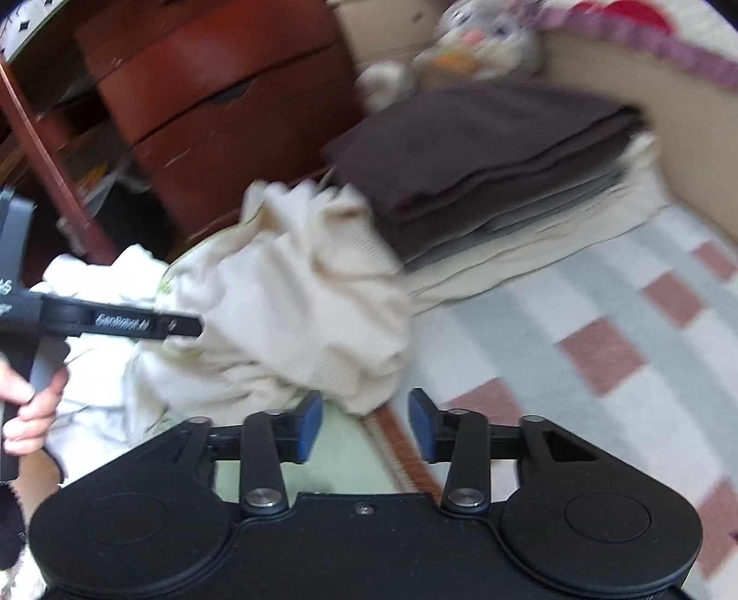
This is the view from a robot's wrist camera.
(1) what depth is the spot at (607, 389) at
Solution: It's 223 millimetres away.
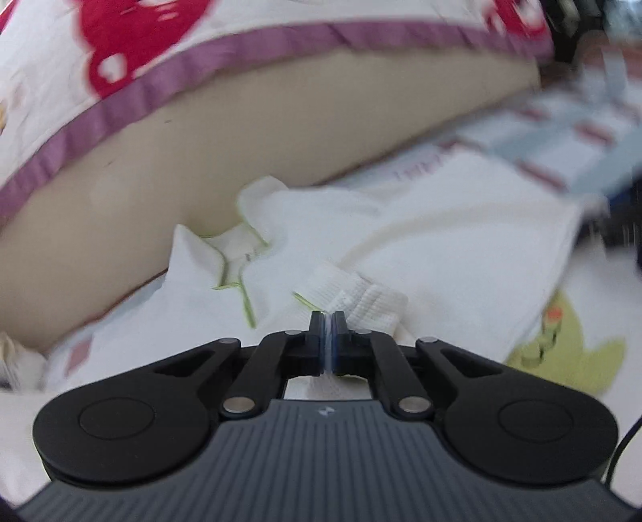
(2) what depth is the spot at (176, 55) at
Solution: It's 245 millimetres away.
